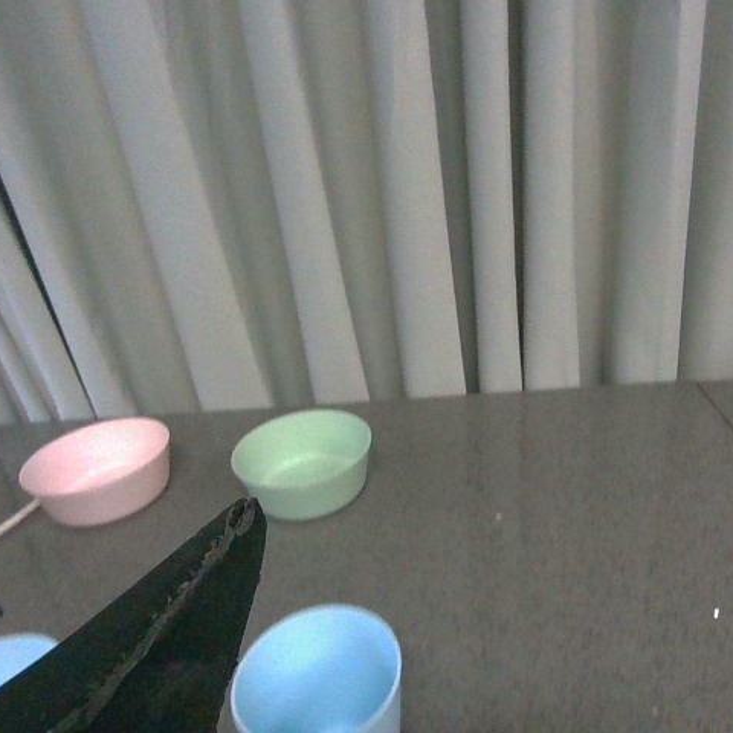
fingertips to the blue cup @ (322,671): 0.259 metres.
